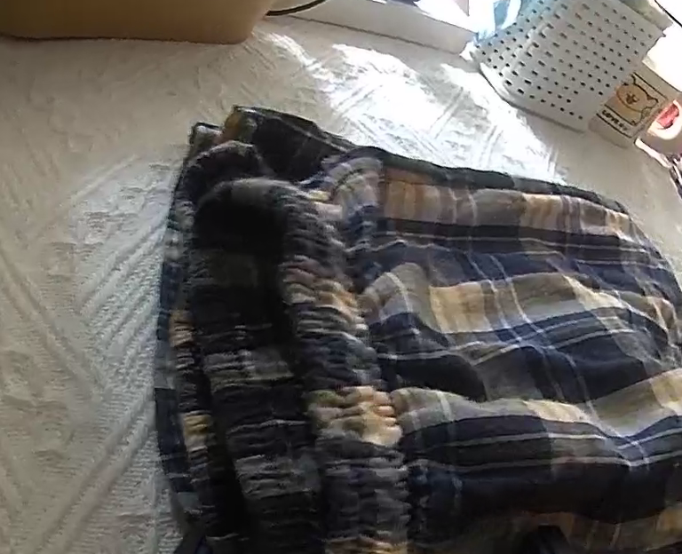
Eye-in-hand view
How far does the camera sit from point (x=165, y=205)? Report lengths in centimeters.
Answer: About 17.5 cm from the camera.
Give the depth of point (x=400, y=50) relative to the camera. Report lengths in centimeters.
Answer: 35.0 cm.
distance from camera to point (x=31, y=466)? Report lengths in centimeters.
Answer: 10.6 cm, roughly.
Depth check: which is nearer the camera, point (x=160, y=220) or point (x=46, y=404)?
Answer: The nearer one is point (x=46, y=404).
